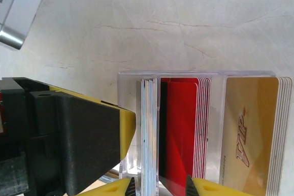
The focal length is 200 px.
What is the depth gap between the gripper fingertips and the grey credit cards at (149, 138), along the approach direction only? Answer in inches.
1.8 in
